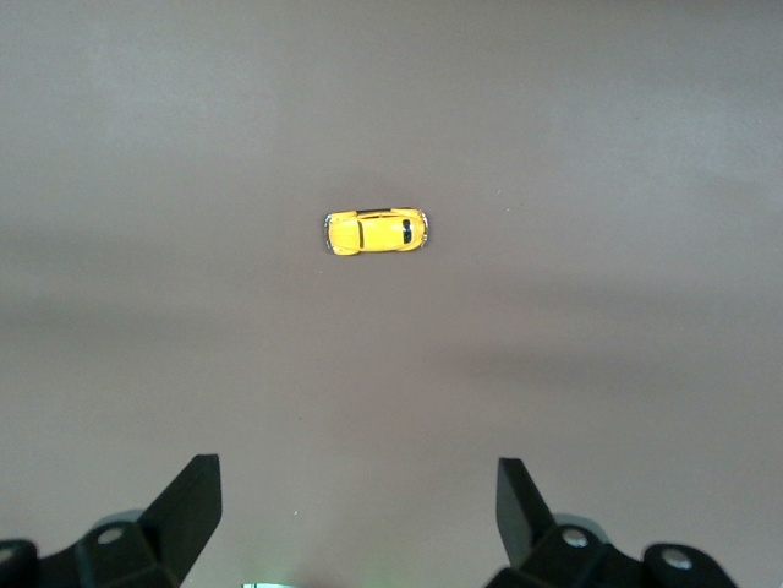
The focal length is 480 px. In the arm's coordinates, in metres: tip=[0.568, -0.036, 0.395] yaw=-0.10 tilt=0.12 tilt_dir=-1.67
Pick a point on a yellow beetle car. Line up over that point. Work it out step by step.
Yellow beetle car: at (382, 229)
Spot straight below the gripper: (381, 266)
Offset right in the picture ~ 0.002 m
Offset up in the picture ~ 0.046 m
Picture right, in the arm's axes = (cos(yaw), sin(yaw)) = (cos(-0.10), sin(-0.10)) = (0.995, -0.100)
Picture up, in the arm's axes = (-sin(yaw), cos(yaw)) = (0.100, 0.995)
Move = offset right * picture right + offset up * picture up = 0.002 * (0.995, -0.100) + 0.046 * (0.100, 0.995) = (0.007, 0.046) m
Goal = tip + move = (0.568, -0.036) + (0.007, 0.046) = (0.575, 0.010) m
Length of the move = sqrt(0.007**2 + 0.046**2) = 0.047 m
Lined up before the move (within 0.02 m)? 0.047 >= 0.02, so no
